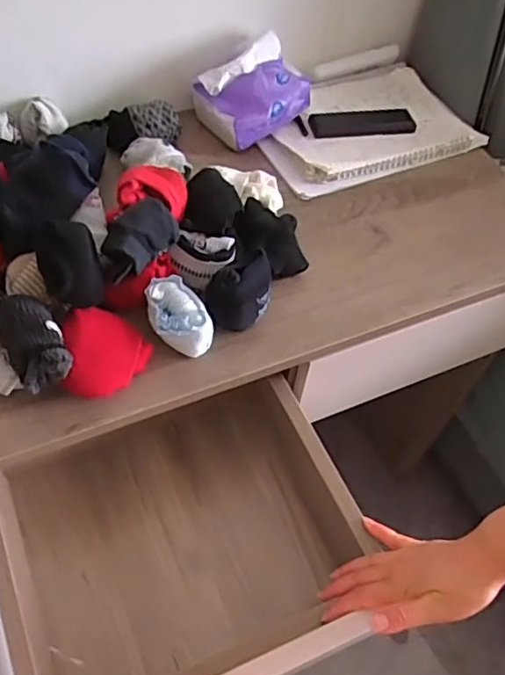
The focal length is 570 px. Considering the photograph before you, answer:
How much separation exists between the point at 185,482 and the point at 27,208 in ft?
1.066

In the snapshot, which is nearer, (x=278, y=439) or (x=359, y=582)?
(x=359, y=582)

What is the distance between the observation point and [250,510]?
61.7cm

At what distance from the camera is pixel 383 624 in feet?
1.351

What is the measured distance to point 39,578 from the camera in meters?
0.544

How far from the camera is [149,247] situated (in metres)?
0.526

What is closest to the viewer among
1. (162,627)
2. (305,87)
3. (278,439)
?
(162,627)

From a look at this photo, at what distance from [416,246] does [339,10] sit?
0.583 m

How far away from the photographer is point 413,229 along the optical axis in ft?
2.205

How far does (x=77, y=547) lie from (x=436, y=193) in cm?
57.9

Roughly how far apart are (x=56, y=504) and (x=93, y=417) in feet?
0.488

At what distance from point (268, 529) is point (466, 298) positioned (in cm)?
33.1

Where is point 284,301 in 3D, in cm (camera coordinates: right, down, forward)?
(3.3, -3.5, 61.3)

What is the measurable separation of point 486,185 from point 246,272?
0.386 meters

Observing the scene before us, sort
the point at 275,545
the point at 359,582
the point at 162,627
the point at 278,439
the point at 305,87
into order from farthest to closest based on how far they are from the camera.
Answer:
1. the point at 305,87
2. the point at 278,439
3. the point at 275,545
4. the point at 162,627
5. the point at 359,582

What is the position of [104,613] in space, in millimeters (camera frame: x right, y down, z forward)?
(-146, 273, 533)

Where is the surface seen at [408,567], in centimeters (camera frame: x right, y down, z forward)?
(12.7, 18.9, 45.3)

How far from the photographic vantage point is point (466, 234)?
679mm

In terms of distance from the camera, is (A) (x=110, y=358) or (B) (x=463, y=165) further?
(B) (x=463, y=165)

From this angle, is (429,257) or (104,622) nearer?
(104,622)

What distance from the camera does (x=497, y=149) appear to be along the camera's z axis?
0.812 meters

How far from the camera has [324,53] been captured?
1142 millimetres

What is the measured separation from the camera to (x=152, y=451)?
636 mm
